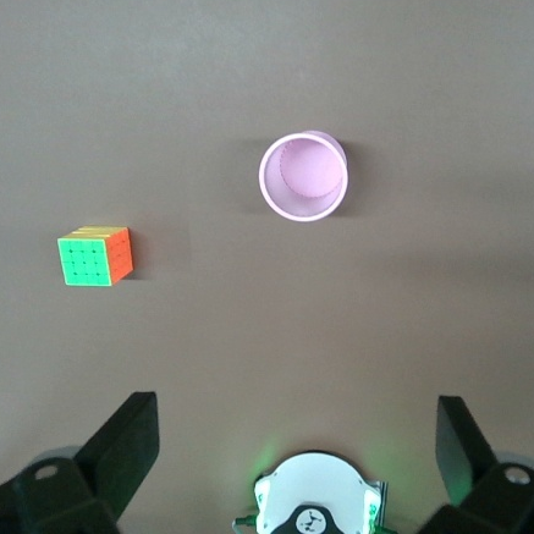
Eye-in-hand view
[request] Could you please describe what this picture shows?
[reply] A puzzle cube and a pale pink cup sit on a plain grey-brown surface, with two black gripper fingers and a white device with green lights at the bottom edge.
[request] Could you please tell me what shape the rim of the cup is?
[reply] The rim of the cup is round.
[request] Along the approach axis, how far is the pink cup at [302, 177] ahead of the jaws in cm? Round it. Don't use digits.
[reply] forty-one centimetres
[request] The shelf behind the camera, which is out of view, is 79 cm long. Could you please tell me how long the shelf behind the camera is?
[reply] The shelf is 79 cm long.
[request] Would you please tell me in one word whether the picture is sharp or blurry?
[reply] Sharp
